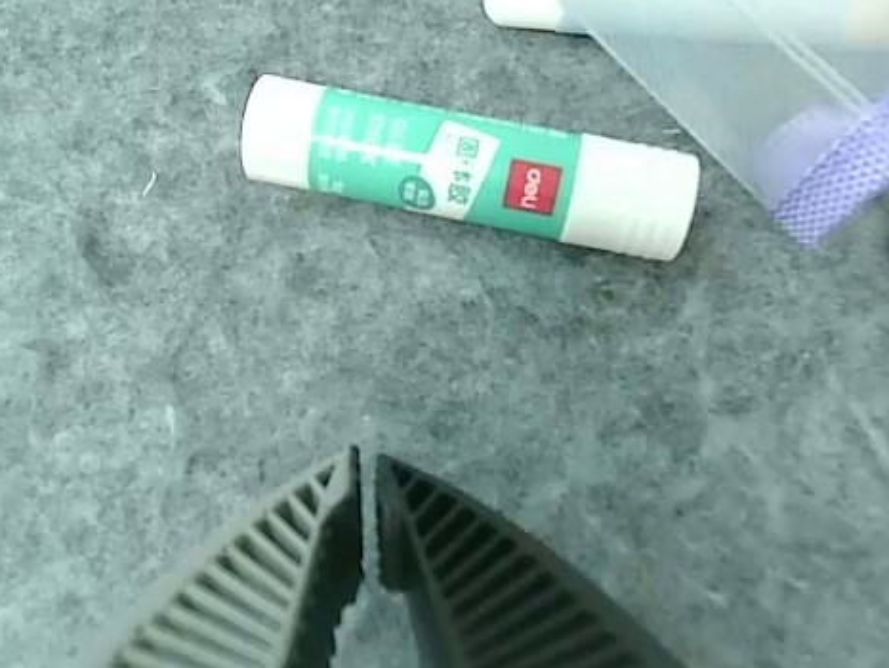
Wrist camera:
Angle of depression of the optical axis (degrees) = 72
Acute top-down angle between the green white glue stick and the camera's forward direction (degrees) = 81
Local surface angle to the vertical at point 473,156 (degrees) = 74
